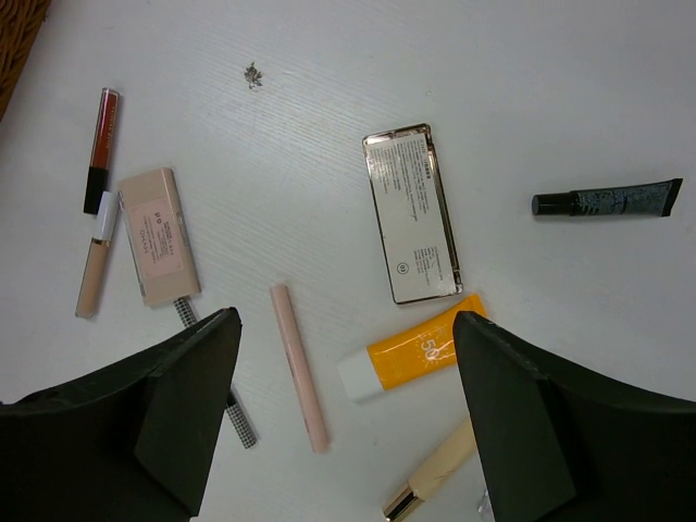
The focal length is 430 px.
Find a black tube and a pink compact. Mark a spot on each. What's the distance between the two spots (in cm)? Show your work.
Black tube: at (608, 200), depth ≈ 29.4 cm
Pink compact: at (158, 235), depth ≈ 33.5 cm
Difference across the image ≈ 33.0 cm
Depth difference = 33.5 - 29.4 = 4.1 cm
Total distance = sqrt(difference across the image^2 + depth difference^2) = sqrt(33.0^2 + 4.1^2) = 33.3 cm
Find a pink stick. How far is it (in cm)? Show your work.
Location: (299, 369)
Edges: (277, 284), (323, 453)
Apparent size = sqrt((323 - 277)^2 + (453 - 284)^2) = 175 px
Actual size ≈ 13.2 cm
Distance from the camera = focal length * actual size / apparent size = 430 * 13.2 / 175 = 32.4 cm
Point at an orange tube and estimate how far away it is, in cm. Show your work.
Location: (419, 360)
Edges: (406, 330), (428, 374)
Apparent size = sqrt((428 - 406)^2 + (374 - 330)^2) = 49 px
Actual size ≈ 3.4 cm
Distance from the camera = focal length * actual size / apparent size = 430 * 3.4 / 49 = 29.8 cm
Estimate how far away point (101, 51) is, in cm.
35.4
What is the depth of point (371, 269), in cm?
32.6
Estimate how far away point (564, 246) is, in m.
0.311
